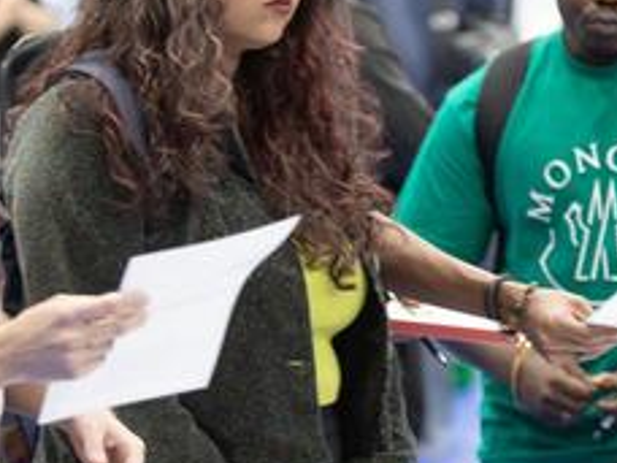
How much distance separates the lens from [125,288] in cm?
244

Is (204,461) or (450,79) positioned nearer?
(204,461)

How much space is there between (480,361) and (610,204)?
300 millimetres

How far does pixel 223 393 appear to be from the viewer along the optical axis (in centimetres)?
300

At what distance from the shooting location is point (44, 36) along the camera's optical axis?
11.9ft

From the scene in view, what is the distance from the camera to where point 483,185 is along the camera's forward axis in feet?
12.7

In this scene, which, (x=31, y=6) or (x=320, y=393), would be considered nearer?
(x=320, y=393)

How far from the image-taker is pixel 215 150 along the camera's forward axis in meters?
3.00

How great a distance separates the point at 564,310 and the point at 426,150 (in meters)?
0.58

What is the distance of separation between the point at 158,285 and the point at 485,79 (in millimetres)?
1528

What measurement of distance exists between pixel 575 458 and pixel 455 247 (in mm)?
372

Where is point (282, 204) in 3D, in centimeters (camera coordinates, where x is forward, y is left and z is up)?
(307, 3, 3)

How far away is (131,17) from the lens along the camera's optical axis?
2998 millimetres

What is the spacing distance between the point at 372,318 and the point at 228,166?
293 mm

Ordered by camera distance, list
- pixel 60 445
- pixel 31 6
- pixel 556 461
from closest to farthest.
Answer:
pixel 60 445
pixel 556 461
pixel 31 6

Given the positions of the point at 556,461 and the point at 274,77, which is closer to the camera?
the point at 274,77

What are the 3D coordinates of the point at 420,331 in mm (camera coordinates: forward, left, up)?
(3540, -154, -138)

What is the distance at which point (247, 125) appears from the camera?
3152 millimetres

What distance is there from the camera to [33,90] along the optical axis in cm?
305

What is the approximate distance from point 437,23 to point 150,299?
217 inches

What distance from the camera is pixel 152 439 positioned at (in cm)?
293

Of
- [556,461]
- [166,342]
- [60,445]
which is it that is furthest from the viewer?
[556,461]

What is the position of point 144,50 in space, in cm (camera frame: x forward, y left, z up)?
(297, 19, 21)
